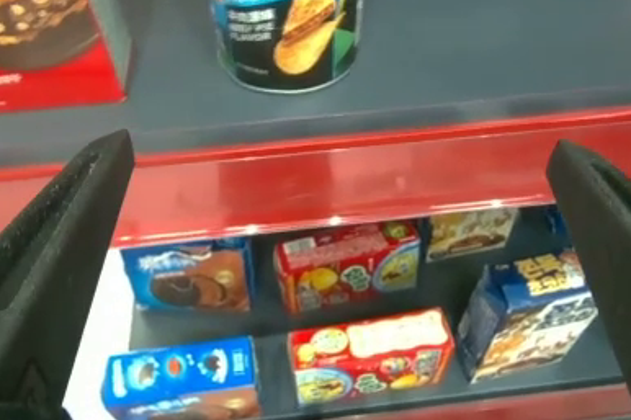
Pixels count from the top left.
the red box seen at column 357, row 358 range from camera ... 46.1 centimeters
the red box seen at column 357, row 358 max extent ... 14.0 centimeters
